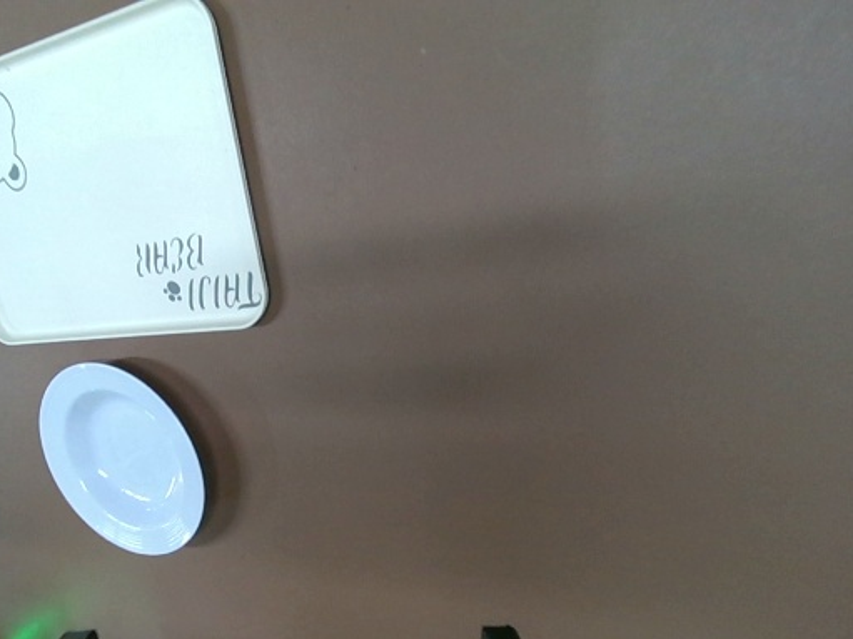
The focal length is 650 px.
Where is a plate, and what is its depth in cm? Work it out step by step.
Position in the image: (122, 459)
Endpoints: (76, 366), (168, 551)
Apparent size = sqrt((168 - 76)**2 + (551 - 366)**2) = 207 px
Real size ~ 21.2 cm
Distance from the camera = focal length * real size / apparent size = 650 * 21.2 / 207 = 66.6 cm
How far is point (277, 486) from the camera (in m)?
0.627
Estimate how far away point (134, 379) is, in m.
0.614
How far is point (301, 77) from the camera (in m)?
0.476
